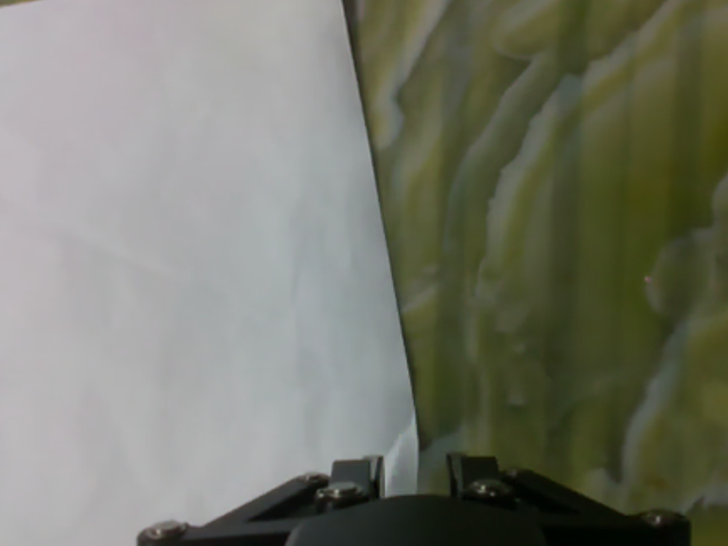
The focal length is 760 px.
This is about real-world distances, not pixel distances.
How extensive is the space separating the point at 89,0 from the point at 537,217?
0.569 feet

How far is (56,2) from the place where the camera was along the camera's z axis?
0.28 m

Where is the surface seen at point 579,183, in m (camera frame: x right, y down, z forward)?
(0.075, -0.031, 0.261)

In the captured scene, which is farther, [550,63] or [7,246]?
[7,246]

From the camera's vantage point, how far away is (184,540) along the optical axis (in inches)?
4.65

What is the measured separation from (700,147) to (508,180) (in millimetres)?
67

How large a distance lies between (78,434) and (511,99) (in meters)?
0.20

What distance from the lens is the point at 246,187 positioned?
10.78 inches

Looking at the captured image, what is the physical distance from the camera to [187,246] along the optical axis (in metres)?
0.28

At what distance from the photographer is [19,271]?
0.940 feet

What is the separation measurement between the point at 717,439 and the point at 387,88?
171 millimetres

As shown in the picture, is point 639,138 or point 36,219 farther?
point 36,219

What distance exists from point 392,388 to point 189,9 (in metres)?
0.15

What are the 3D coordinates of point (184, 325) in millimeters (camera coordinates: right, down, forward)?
(-64, 19, 281)

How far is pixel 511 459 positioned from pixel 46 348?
0.17 metres

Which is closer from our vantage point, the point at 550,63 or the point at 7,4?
the point at 550,63

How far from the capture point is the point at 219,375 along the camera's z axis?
282 millimetres

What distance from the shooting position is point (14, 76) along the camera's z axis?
0.28 m

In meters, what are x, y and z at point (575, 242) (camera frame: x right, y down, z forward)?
(0.075, -0.011, 0.263)

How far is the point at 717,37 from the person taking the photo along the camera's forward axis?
0.25 meters

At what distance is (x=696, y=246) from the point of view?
0.26 m
